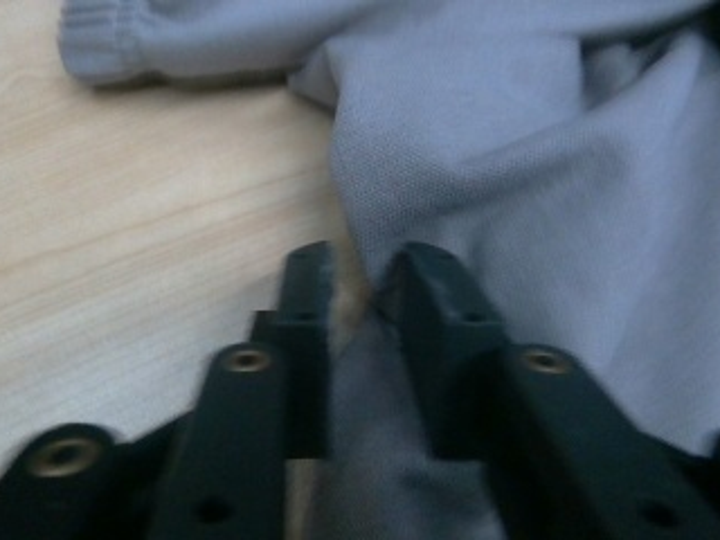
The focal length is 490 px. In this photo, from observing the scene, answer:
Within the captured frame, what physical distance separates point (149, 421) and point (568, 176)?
0.363ft

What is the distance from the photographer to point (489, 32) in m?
0.142

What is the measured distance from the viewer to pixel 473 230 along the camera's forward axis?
0.112 meters

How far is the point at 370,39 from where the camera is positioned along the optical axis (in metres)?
0.133

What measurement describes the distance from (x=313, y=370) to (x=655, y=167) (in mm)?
104

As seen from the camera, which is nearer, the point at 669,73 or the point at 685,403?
the point at 685,403

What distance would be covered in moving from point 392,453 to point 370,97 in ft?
0.264

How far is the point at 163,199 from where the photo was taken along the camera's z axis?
0.128 meters

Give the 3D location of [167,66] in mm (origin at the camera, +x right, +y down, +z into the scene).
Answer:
(-53, -56, 131)

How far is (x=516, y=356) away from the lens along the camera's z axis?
7.3 cm

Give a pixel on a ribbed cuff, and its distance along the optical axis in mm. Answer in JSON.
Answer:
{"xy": [109, 37], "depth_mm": 127}

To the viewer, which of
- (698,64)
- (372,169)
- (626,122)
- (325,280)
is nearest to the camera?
(325,280)

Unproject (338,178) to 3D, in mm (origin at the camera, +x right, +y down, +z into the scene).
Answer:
(-5, -20, 110)

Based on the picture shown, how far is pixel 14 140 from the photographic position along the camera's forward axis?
13.5 centimetres

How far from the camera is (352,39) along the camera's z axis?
0.433 ft

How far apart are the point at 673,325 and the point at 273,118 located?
4.44 inches

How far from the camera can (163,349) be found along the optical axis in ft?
0.357

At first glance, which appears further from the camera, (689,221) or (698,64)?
(698,64)
